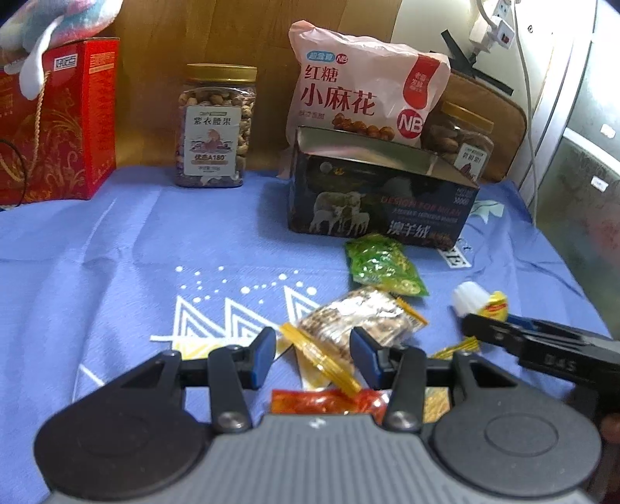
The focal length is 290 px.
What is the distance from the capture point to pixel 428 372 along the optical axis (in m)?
0.09

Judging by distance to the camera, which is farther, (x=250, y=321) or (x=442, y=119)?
(x=442, y=119)

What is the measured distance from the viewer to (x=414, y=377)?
0.08 metres

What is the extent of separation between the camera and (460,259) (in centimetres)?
31.6

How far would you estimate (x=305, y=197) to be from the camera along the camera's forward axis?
0.27 metres

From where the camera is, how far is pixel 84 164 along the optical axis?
0.776 feet

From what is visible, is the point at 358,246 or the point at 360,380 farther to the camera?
the point at 358,246

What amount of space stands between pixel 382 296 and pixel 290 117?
0.929 feet

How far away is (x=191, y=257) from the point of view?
0.732 ft

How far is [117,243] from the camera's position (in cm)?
21.0

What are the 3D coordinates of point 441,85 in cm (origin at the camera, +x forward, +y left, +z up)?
(34.2, -18.6, 27.1)

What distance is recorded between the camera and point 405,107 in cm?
33.9

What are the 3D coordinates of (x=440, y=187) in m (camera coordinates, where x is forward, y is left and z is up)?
(0.270, -0.127, 0.080)

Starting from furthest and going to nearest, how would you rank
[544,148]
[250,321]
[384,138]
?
[544,148], [384,138], [250,321]

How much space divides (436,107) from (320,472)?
0.49m

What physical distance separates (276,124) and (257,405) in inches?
14.54

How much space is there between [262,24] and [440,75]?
0.865ft

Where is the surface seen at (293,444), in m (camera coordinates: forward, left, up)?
(0.049, 0.005, -0.035)

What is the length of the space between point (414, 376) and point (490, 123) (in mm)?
446

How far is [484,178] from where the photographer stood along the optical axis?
54.2 centimetres

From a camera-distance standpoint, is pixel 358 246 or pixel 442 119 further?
pixel 442 119

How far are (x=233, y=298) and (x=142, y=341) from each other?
0.07 m

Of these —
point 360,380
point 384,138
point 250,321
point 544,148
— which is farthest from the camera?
point 544,148
